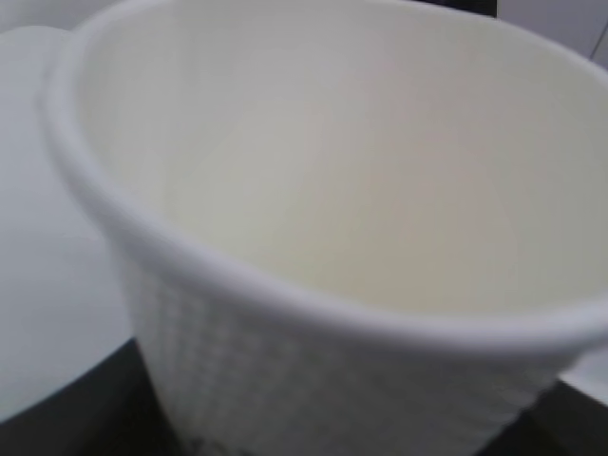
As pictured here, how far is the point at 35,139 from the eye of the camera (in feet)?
1.181

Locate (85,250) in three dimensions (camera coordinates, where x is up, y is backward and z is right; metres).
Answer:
(-0.022, -0.272, -0.127)

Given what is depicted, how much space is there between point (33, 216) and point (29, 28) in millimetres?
360

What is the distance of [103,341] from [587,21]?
768 mm

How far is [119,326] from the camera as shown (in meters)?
0.234

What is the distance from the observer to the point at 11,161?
1.084ft

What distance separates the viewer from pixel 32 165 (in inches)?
13.05

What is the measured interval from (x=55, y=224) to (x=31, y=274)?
1.73 inches

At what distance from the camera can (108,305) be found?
0.243 meters

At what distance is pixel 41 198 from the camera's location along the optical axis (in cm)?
30.5

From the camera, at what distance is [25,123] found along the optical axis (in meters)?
0.376

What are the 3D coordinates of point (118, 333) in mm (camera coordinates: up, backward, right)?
(-59, -230, -91)

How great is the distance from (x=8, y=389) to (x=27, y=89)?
0.316 meters

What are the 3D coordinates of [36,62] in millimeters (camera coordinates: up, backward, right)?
(151, -471, -267)

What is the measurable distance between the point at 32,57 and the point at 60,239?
298mm

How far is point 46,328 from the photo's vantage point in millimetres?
226

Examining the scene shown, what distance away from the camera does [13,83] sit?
0.427 meters
